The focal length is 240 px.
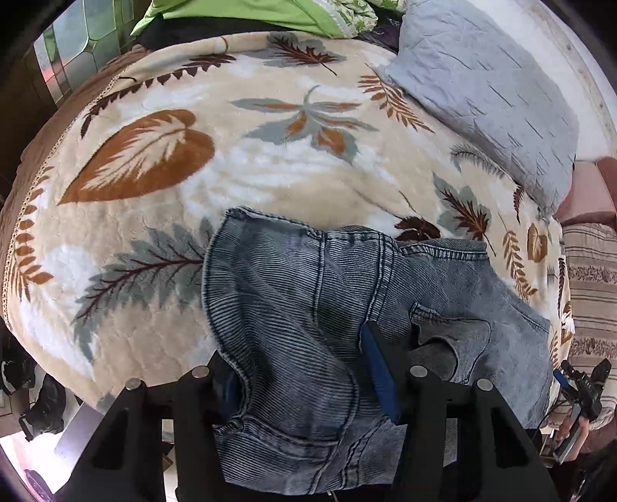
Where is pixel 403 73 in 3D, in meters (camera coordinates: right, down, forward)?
(0.183, -0.365, 0.312)

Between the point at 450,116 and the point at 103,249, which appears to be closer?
the point at 103,249

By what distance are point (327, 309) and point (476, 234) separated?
0.932ft

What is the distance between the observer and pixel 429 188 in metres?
0.267

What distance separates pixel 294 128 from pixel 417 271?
0.623 feet

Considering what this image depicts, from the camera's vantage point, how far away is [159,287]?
149 mm

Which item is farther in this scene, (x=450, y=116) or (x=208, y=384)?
(x=450, y=116)

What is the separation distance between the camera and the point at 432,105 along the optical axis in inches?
12.47

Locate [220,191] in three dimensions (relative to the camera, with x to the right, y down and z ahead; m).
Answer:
(-0.072, -0.061, 0.181)

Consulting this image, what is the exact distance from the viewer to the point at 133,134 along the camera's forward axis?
6.40 inches

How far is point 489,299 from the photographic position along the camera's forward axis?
23.4 centimetres

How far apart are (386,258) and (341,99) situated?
0.249 metres

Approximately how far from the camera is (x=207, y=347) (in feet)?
0.498

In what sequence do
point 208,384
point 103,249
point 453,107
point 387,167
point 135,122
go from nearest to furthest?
1. point 208,384
2. point 103,249
3. point 135,122
4. point 387,167
5. point 453,107

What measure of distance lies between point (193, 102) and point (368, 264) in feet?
0.820

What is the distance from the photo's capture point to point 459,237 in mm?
264

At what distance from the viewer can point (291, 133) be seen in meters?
0.222
